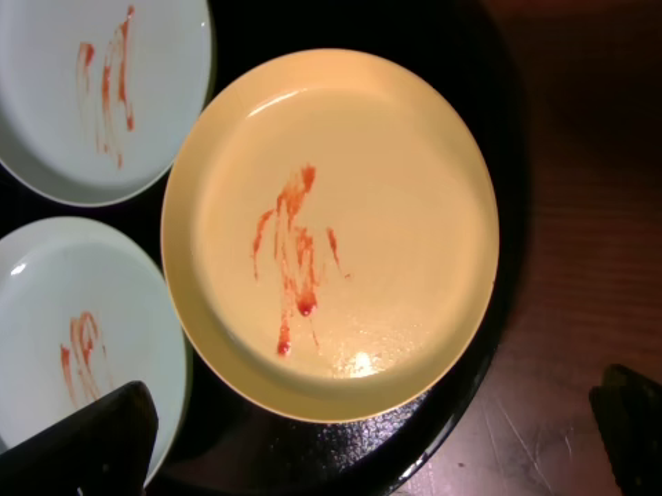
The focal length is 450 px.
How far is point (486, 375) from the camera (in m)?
0.215
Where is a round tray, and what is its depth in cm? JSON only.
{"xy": [248, 452], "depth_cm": 25.3}
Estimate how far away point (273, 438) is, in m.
0.248
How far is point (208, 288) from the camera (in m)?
0.255
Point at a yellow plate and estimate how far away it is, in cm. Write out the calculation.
Location: (331, 218)
Edge pixels: (329, 50), (329, 420)
Size in the image = 420 - 50 = 370 px
Physical size ~ 18.0 cm
Depth = focal length * physical size / size in the image = 450 * 18.0 / 370 = 21.9 cm
